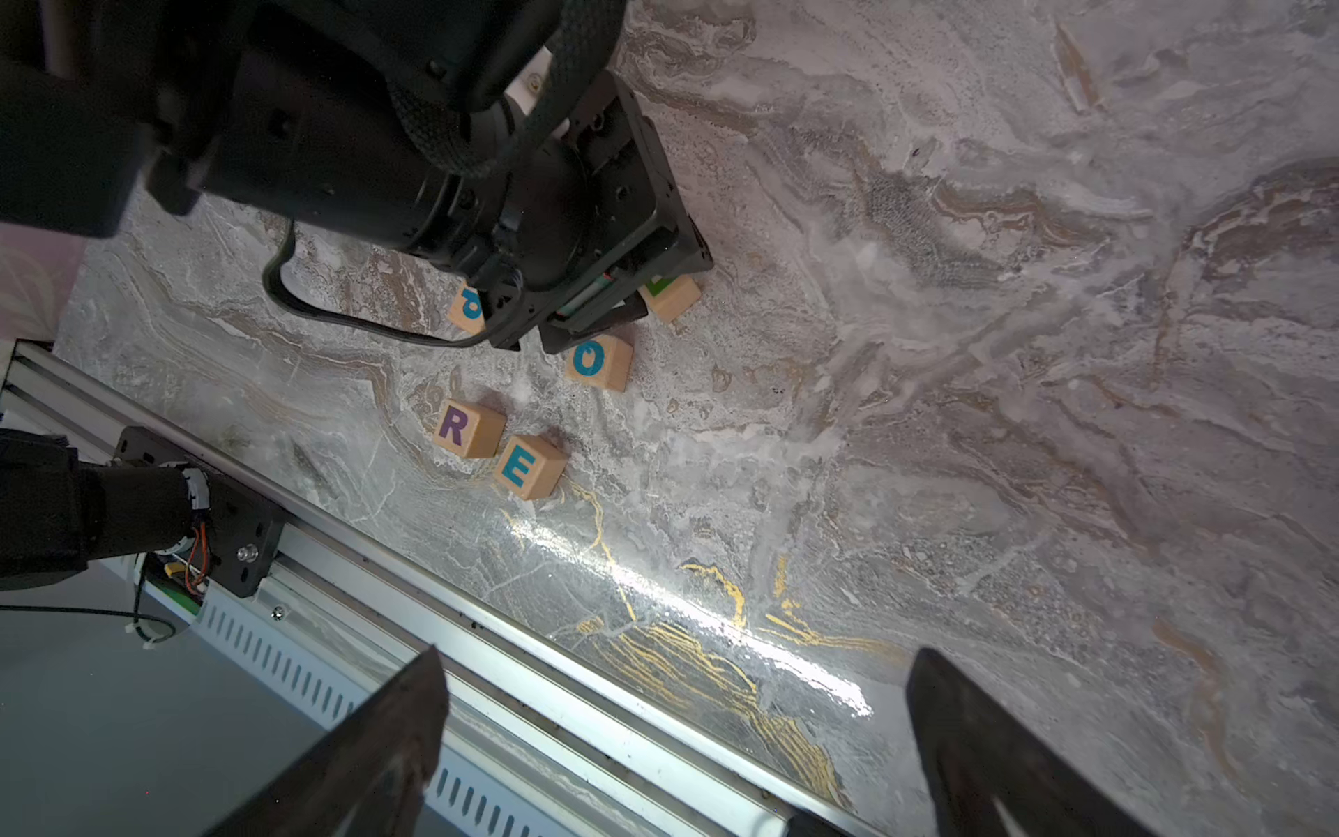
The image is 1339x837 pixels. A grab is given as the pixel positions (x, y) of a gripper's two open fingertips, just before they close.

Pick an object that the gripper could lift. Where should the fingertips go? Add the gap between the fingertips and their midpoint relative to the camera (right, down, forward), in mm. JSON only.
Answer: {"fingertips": [[463, 468], [500, 393]], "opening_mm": 56, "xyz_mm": [-130, 13, 326]}

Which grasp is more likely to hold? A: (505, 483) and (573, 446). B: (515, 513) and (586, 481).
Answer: A

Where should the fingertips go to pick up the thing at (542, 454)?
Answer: [[511, 497], [561, 430]]

